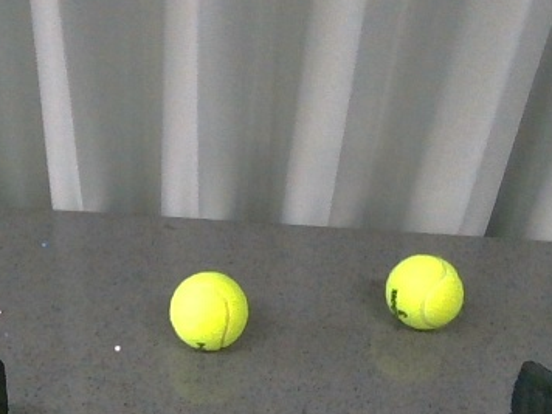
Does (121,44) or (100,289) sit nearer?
(100,289)

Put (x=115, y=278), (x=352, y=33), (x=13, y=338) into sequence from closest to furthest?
(x=13, y=338) → (x=115, y=278) → (x=352, y=33)

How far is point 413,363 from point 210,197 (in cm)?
30.7

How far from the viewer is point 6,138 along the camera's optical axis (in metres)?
0.710

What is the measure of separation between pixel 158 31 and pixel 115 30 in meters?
0.048

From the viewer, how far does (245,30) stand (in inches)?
25.92

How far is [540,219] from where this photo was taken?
0.782m

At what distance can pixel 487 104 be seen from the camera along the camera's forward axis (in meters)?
0.697

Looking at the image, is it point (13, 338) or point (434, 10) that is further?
point (434, 10)

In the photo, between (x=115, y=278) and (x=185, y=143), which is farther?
(x=185, y=143)

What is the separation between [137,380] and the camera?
1.581ft

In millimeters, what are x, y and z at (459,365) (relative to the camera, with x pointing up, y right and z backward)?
(-139, 159, -552)

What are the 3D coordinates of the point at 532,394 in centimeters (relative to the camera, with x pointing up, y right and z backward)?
(-2.9, 3.9, -9.7)

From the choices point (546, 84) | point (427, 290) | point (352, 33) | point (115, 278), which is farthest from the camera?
point (546, 84)

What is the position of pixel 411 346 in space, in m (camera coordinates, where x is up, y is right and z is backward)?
(-0.127, 0.121, -0.568)

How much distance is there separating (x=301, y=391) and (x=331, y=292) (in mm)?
155

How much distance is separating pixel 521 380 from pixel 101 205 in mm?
685

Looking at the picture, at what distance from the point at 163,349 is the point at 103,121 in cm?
29.5

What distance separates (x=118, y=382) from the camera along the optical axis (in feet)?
1.565

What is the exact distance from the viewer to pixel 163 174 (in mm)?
723

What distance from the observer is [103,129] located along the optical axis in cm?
69.4

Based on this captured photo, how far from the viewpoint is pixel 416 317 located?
1.885ft

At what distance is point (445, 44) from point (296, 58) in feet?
0.510
